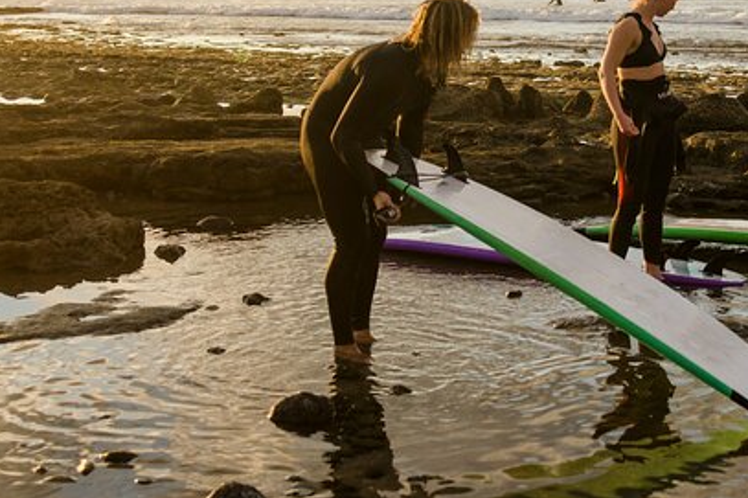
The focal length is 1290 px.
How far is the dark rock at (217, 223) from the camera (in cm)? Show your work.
Edges: (196, 222), (235, 226)
Physical span ≈ 31.3 cm
Span in pixels = √((235 − 196)² + (226 − 222)²) = 39 px
Distance = focal length × physical span ÷ span in pixels = 1290 × 31.3 ÷ 39 = 1035.3 cm
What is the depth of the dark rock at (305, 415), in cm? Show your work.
Edges: (269, 414), (333, 414)
Physical span ≈ 28.4 cm
Span in pixels = 333 − 269 = 64 px
Distance = focal length × physical span ÷ span in pixels = 1290 × 28.4 ÷ 64 = 572.4 cm
